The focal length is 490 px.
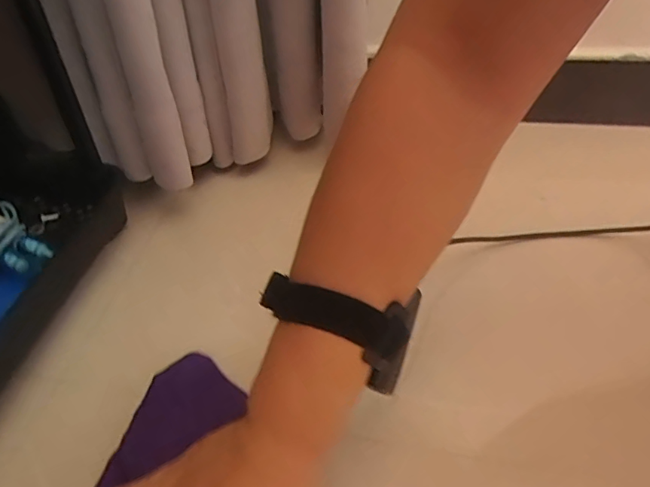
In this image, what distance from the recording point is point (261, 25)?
48.6cm

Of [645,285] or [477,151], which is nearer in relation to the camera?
[477,151]

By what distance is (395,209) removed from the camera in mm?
243

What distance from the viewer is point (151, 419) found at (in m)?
0.32

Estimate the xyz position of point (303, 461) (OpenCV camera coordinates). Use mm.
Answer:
(-11, 113, 254)

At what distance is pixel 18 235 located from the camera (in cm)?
41.0

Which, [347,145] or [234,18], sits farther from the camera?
[234,18]

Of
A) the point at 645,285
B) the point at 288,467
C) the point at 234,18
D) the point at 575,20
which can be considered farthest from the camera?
the point at 645,285

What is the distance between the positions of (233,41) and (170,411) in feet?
1.13

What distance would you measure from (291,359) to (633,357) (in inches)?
17.62

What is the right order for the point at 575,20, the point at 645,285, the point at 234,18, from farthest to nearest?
the point at 645,285 → the point at 234,18 → the point at 575,20

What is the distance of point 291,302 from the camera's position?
26.9 centimetres

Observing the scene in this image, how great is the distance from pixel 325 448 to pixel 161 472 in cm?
10.7

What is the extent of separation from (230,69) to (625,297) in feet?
1.55

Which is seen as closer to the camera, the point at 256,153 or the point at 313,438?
the point at 313,438

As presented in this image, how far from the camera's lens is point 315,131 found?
59.0 centimetres

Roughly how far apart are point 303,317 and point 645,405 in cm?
45.4

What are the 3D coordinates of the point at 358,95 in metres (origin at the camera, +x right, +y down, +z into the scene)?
(0.016, -0.074, 0.251)

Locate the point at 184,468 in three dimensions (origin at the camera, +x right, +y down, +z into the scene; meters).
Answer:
(-0.081, 0.130, 0.277)

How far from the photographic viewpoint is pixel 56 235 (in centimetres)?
45.9

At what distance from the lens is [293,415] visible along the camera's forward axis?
0.26 m

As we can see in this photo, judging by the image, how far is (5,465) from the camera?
330 mm

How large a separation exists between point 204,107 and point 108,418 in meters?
0.31
